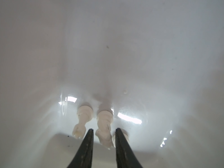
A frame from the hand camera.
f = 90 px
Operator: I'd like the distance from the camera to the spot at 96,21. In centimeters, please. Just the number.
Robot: 7.3
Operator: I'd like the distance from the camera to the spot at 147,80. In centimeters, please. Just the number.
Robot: 9.4
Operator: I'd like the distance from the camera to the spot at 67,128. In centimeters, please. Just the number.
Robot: 11.2
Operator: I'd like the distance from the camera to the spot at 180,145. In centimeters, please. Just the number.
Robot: 11.1
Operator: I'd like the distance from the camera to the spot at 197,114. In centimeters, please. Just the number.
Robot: 9.9
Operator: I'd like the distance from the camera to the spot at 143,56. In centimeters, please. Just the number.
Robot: 8.5
